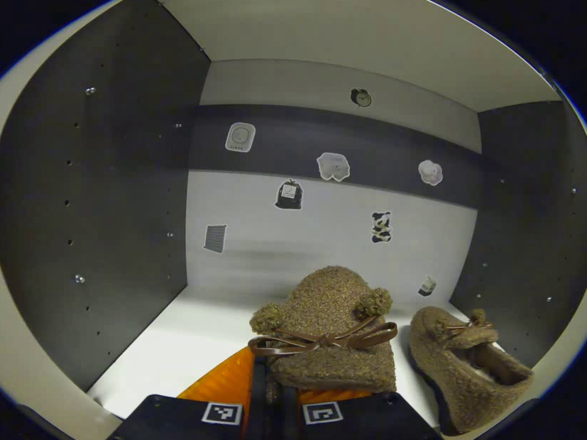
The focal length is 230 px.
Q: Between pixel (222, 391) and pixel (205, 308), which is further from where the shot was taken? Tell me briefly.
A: Pixel (205, 308), by depth.
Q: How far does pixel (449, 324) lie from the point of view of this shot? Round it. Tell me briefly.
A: Its depth is about 17cm.
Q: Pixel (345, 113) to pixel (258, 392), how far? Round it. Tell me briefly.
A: Straight line: 38cm.
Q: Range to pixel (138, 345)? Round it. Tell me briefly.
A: The depth is 18cm.
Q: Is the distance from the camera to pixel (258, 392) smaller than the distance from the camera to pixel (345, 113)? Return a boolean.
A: true
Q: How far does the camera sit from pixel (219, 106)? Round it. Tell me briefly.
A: 31cm or so.
